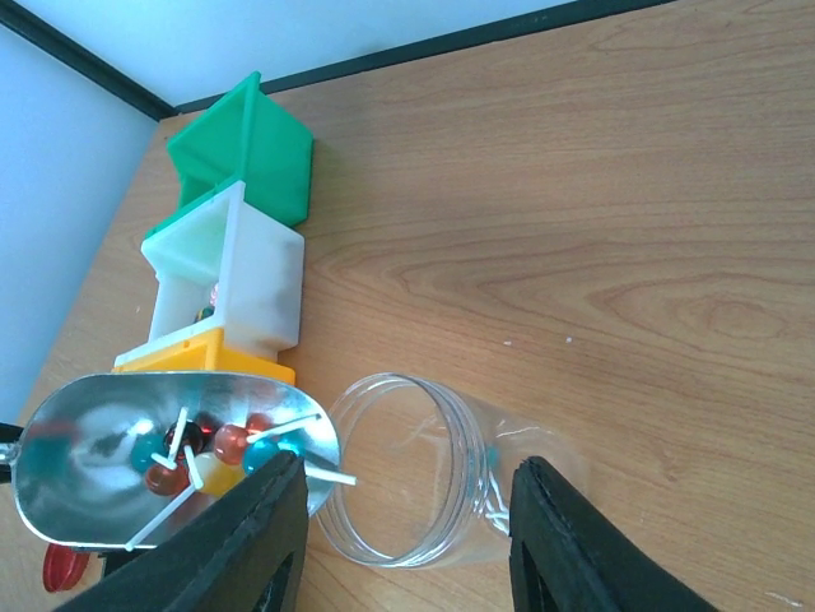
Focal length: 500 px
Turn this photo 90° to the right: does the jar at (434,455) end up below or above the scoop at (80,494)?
below

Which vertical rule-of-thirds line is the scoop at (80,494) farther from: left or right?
right

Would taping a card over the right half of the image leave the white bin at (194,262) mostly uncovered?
yes

